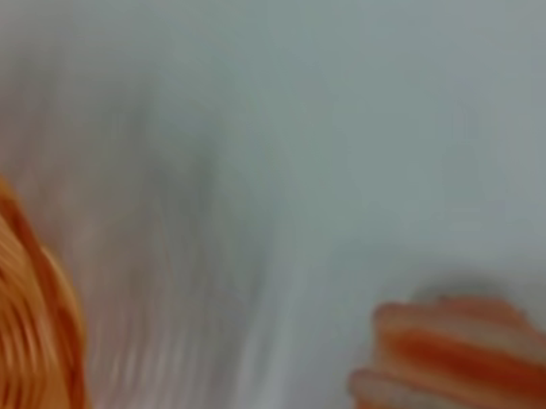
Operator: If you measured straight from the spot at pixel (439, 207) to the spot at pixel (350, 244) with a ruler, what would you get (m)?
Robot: 0.026
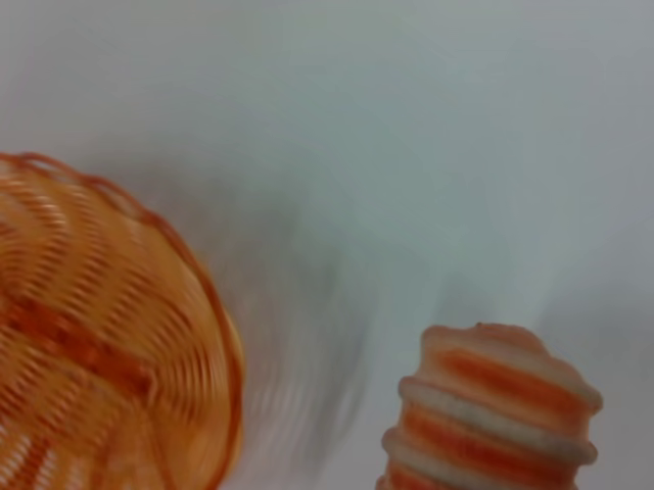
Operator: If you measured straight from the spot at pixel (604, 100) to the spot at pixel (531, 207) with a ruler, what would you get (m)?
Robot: 0.054
